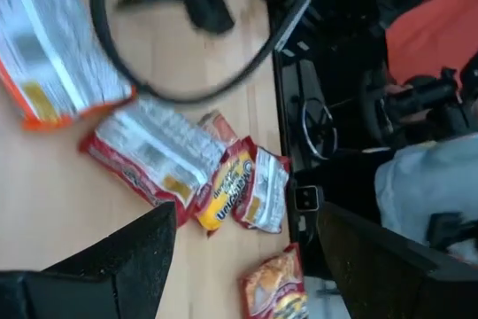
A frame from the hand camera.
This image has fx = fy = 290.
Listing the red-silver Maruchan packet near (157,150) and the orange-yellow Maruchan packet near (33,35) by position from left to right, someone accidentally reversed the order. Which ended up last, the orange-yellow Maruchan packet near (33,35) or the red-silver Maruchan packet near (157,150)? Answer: the orange-yellow Maruchan packet
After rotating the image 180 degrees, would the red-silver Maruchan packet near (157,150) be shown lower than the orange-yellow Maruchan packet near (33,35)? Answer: no
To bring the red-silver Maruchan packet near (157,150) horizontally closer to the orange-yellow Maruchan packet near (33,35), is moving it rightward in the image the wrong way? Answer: yes
